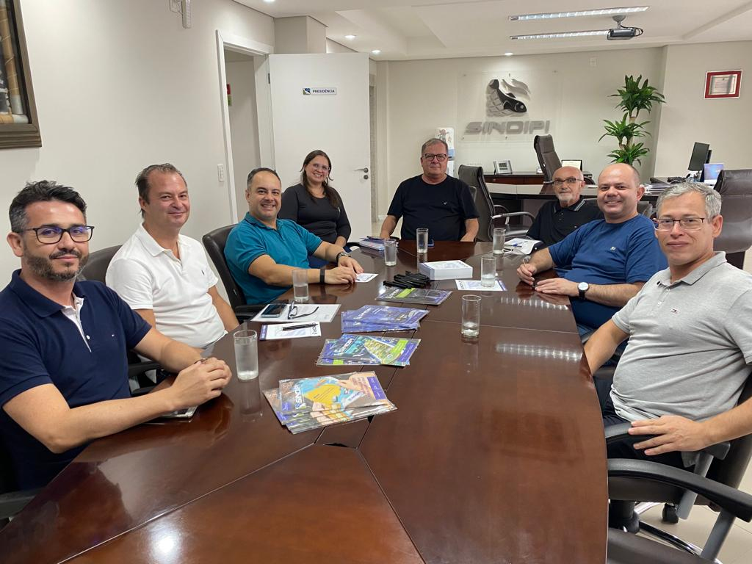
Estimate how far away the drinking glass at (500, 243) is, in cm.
294.7
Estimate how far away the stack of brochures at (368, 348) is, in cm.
162.0
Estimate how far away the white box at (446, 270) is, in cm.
256.8
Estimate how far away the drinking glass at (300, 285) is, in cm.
216.6
